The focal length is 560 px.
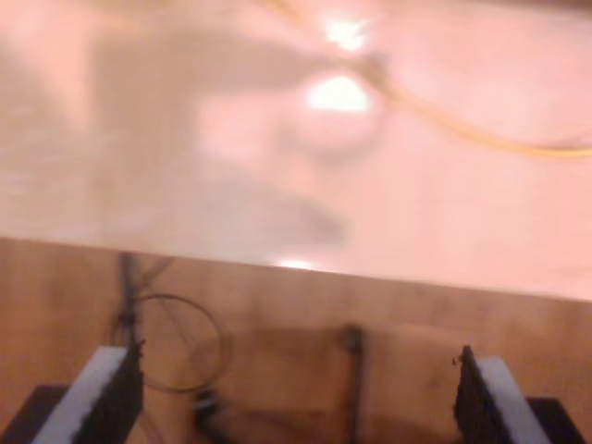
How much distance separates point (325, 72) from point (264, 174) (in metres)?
0.071

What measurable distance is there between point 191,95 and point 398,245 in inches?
6.23

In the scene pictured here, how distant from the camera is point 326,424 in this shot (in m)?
0.951

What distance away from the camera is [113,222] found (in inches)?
13.82

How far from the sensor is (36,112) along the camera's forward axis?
0.333 metres

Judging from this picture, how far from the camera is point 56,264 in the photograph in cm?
88.2

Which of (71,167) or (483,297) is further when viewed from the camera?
(483,297)

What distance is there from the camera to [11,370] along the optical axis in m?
0.929

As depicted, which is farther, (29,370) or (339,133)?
(29,370)

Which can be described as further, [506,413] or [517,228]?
[517,228]

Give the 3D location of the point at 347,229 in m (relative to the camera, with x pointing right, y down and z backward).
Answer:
(0.028, 0.006, -0.358)

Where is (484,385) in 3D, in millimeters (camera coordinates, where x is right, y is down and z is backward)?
(37, 34, -116)

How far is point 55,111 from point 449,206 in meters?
0.245

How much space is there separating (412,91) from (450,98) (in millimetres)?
23

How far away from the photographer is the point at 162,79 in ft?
1.078

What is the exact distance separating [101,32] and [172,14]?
4.2 centimetres

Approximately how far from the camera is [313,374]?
3.041 ft

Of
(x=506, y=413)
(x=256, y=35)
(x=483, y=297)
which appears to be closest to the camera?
(x=506, y=413)

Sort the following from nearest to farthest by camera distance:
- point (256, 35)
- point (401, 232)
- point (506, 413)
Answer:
point (506, 413) → point (256, 35) → point (401, 232)

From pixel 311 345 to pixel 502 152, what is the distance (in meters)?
0.625

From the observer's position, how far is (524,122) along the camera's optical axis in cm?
34.4

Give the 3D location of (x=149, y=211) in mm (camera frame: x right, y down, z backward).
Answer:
(-95, -5, -349)

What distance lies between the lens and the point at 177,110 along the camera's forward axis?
334 mm
